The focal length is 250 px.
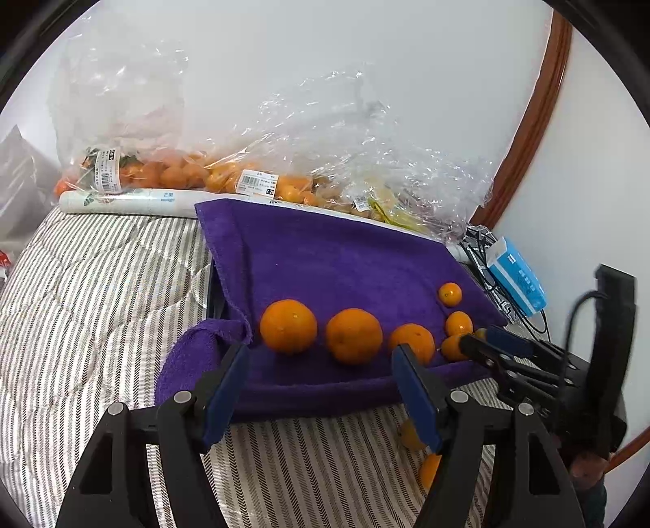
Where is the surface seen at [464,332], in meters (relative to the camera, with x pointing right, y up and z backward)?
(0.159, -0.056, -0.241)

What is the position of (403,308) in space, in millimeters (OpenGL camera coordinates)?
(92, -30, -269)

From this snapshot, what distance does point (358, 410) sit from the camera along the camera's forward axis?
16.6cm

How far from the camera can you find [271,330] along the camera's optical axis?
0.17 metres

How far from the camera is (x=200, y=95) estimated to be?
263 millimetres

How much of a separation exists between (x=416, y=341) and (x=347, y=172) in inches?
11.11

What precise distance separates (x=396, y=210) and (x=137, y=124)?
383 millimetres

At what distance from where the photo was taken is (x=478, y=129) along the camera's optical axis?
0.43 meters

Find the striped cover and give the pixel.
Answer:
(102, 293)

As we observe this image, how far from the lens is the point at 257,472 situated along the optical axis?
0.12 metres

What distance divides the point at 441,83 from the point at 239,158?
42.3 cm

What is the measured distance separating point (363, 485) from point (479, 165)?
0.60 m

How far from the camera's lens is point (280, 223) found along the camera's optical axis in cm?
27.0

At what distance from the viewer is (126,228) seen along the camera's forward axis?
0.22 meters

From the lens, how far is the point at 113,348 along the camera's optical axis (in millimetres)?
133

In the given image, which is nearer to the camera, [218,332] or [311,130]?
[218,332]

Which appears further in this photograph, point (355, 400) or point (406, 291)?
point (406, 291)

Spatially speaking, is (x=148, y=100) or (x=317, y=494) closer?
(x=317, y=494)
